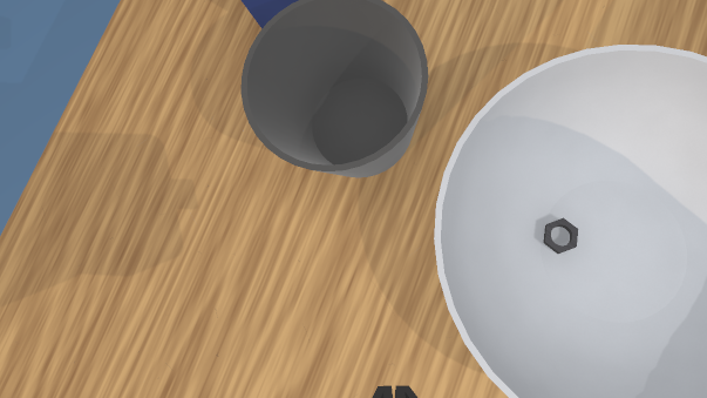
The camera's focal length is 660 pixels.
For the next grasp on the bowl at (630, 211), shift left or shift right?
right
Distance the end effector must still advance to come level with the cup at (335, 83)? No need to be exact.
0.28 m
offset fingertips→the surface at (617, 2), gripper frame, all three axes
No need to be exact.
right by 0.15 m, up by 0.05 m and forward by 0.28 m
